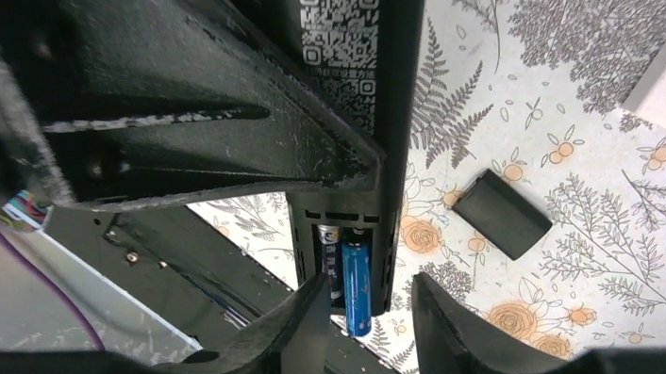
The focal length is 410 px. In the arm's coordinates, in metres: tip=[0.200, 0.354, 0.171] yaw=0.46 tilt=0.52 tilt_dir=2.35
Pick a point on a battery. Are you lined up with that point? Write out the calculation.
Battery: at (356, 245)
Spot straight below the gripper: (372, 275)
Gap right in the picture ≈ -0.005 m
Gap up in the picture ≈ 0.013 m
Picture right, in the arm's axes = (cos(yaw), sin(yaw)) = (cos(0.46), sin(0.46)) = (0.896, 0.444)
Picture up, in the arm's axes = (-sin(yaw), cos(yaw)) = (-0.444, 0.896)
Move = gap right · picture right + gap up · picture up = -0.005 · (0.896, 0.444) + 0.013 · (-0.444, 0.896) = (-0.010, 0.009) m
Target = tip + move = (0.200, 0.354) + (-0.010, 0.009) = (0.190, 0.363) m
Length of the move = √((-0.010)² + 0.009²) = 0.013 m
Lined up (within 0.02 m)? 0.013 < 0.02, so yes
